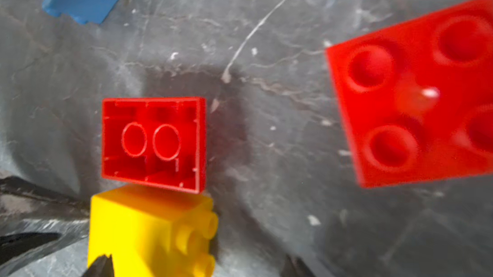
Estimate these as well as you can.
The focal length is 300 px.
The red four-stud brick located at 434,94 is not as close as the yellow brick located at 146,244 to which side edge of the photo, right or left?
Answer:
left
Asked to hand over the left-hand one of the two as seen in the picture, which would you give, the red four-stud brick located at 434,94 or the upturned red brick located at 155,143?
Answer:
the upturned red brick
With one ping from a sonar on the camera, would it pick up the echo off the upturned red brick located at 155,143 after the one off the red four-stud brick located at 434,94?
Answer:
yes
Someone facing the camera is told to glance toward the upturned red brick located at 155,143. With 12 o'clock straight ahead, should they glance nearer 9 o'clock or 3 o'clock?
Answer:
3 o'clock
